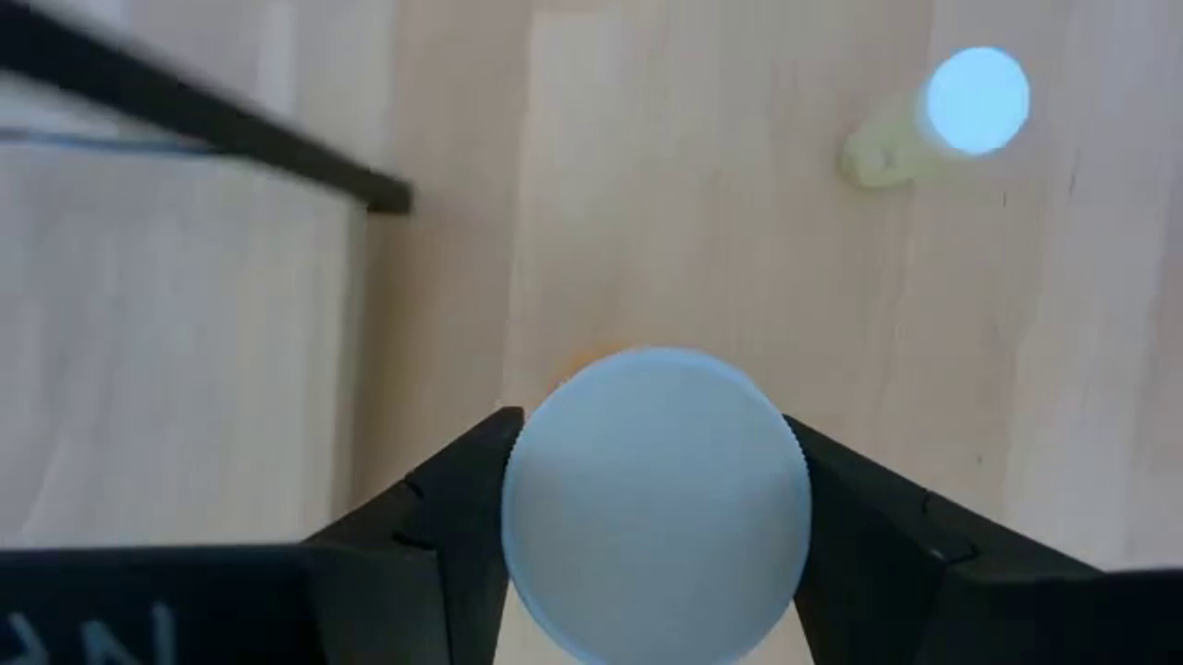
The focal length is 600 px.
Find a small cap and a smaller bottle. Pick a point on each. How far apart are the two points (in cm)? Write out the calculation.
Small cap: pixel (975, 91), depth ≈ 15.0 cm
Smaller bottle: pixel (947, 122), depth ≈ 15.1 cm
Gap across the image ≈ 1.0 cm
Depth gap = 15.1 − 15.0 = 0.1 cm
Distance = √(gap across the image² + depth gap²) = √(1.0² + 0.1²) = 1.0 cm
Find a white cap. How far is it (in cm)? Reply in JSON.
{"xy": [655, 499], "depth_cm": 8.2}
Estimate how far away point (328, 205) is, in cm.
16.6
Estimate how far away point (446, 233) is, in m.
0.211
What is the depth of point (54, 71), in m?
0.071
